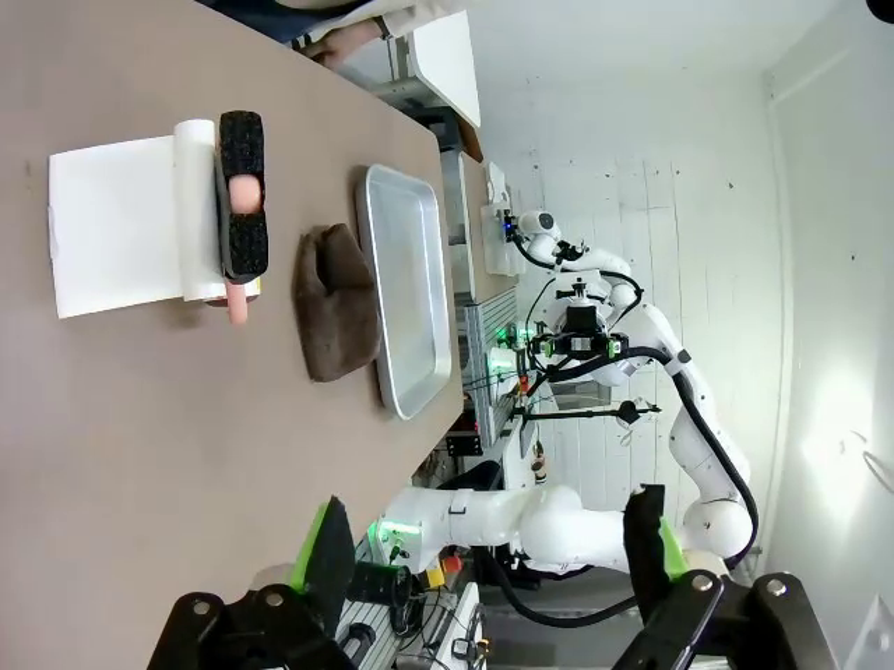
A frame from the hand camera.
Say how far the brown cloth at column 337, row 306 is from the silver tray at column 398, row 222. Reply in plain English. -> The real-world distance between the brown cloth at column 337, row 306 and the silver tray at column 398, row 222 is approximately 0.292 metres.
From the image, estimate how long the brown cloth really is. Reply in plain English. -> A ruler laid along the brown cloth would read about 0.159 metres.
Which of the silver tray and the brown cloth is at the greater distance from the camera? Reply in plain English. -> In this photo, of the silver tray and the brown cloth, the more distant one is the silver tray.
